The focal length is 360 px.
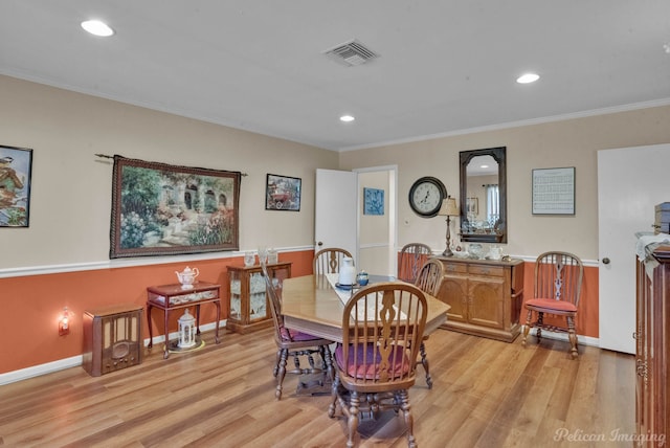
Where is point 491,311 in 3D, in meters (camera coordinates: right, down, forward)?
(1.67, 0.93, 3.80)

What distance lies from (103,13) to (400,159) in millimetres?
3767

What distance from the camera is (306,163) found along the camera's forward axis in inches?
204

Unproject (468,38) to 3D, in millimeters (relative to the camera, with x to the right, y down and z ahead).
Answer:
(818, -1139, 2184)

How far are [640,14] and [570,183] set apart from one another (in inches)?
82.9

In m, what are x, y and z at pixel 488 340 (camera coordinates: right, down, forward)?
(1.61, 1.23, 3.75)

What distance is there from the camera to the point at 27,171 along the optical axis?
9.11 ft

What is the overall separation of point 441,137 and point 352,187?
1.48 metres

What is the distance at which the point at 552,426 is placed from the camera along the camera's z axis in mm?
2201

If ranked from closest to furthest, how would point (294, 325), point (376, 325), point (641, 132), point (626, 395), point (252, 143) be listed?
point (376, 325) → point (294, 325) → point (626, 395) → point (641, 132) → point (252, 143)

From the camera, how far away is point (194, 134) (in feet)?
12.6

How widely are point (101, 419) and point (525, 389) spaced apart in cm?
294

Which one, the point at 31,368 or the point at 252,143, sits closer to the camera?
the point at 31,368

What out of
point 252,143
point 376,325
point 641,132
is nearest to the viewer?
point 376,325

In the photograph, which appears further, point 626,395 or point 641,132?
point 641,132

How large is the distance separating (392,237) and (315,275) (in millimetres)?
3518

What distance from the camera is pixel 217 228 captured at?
4.05m

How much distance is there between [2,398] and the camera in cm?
250

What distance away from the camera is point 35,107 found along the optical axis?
2818mm

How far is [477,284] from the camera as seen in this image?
388 centimetres

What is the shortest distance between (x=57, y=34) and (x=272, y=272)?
2857mm

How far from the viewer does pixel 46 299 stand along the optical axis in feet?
9.48
